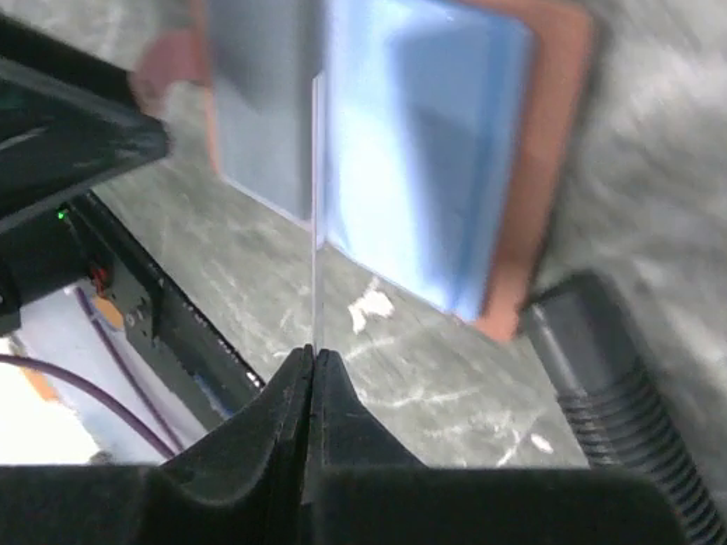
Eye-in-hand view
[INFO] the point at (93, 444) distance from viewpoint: 87 centimeters.
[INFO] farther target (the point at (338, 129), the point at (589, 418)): The point at (338, 129).
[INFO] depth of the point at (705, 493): 16 centimeters.
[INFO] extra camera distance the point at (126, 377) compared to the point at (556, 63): 39 centimeters.
